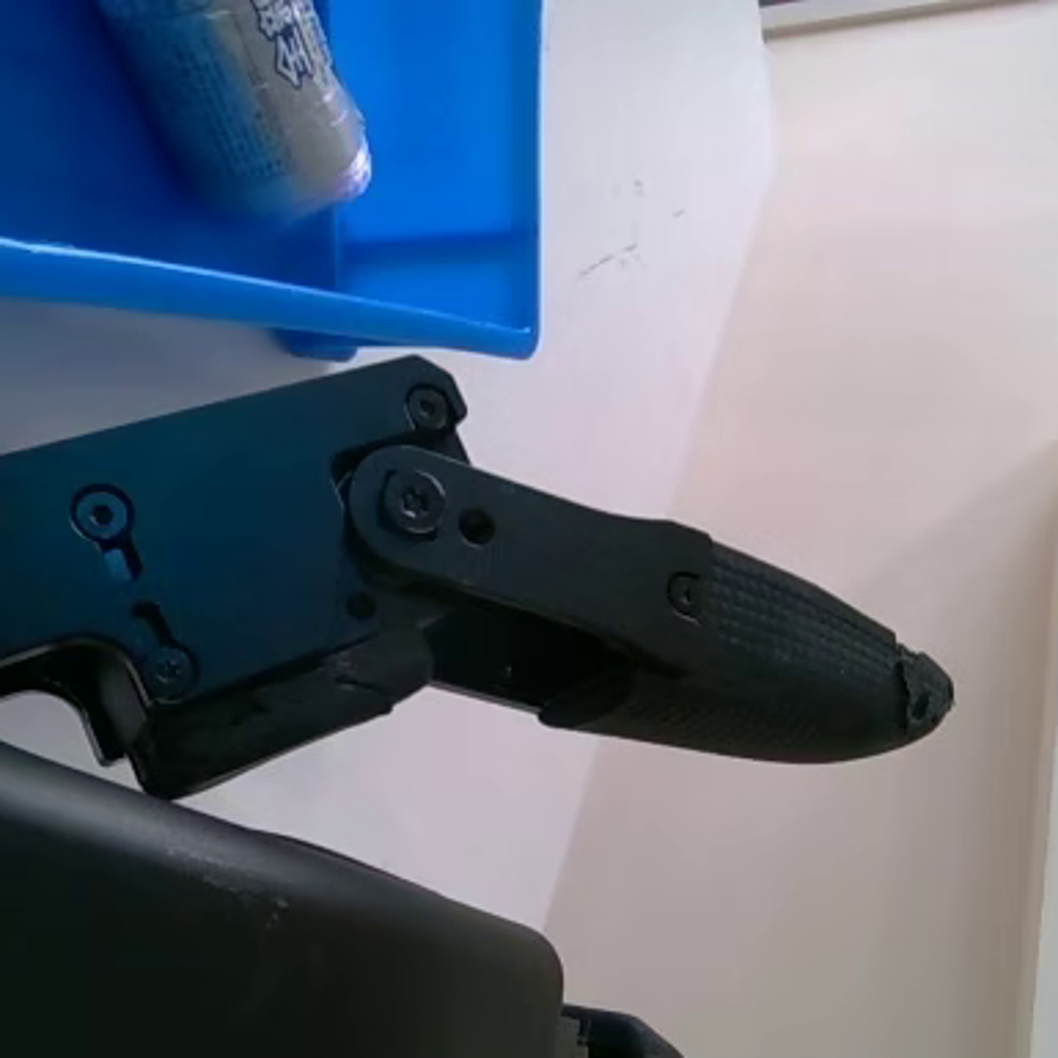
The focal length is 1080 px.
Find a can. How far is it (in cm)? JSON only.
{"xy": [256, 116], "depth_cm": 25.7}
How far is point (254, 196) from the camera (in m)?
0.272
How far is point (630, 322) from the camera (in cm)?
62.2
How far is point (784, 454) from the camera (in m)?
1.028
